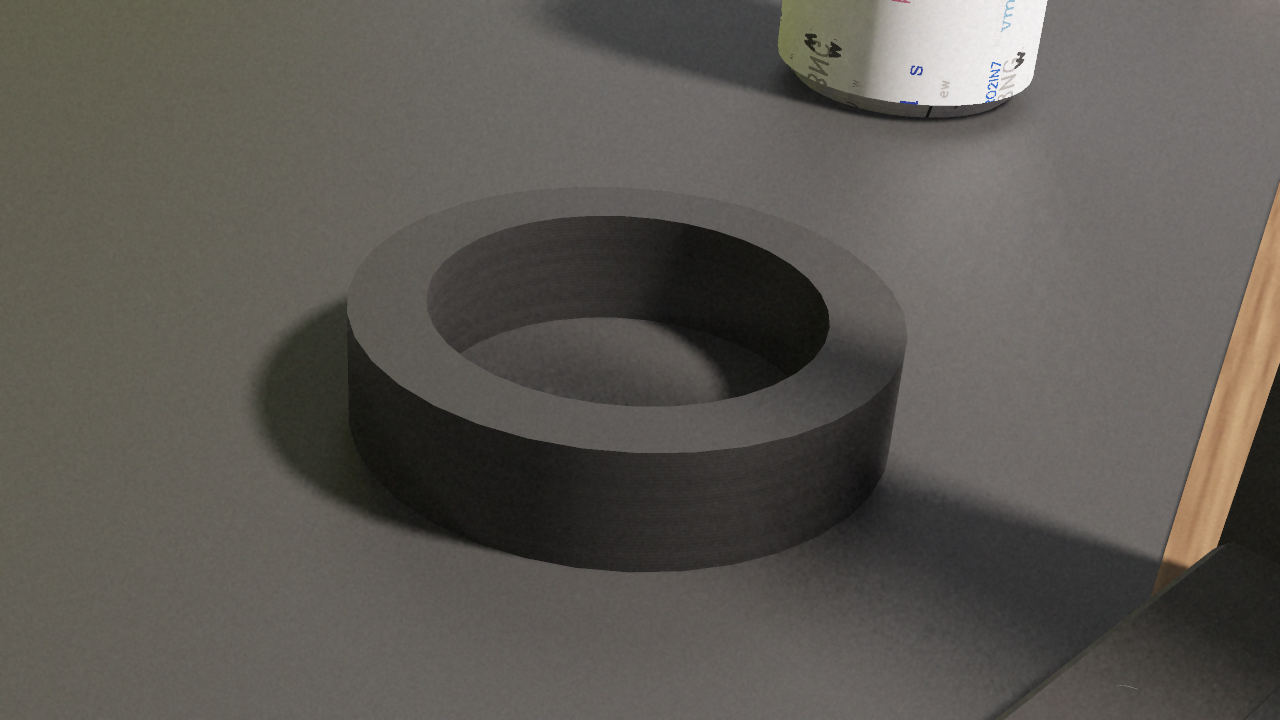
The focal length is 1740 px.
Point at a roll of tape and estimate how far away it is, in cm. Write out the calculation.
Location: (620, 457)
Edge pixels: (348, 356), (896, 402)
Size in the image = sqrt((896 - 348)^2 + (402 - 356)^2) = 550 px
Physical size: about 9.8 cm
Depth = focal length * physical size / size in the image = 1740 * 9.8 / 550 = 31.0 cm
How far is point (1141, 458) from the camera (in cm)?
33.7
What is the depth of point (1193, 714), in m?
0.25
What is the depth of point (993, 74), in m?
0.48
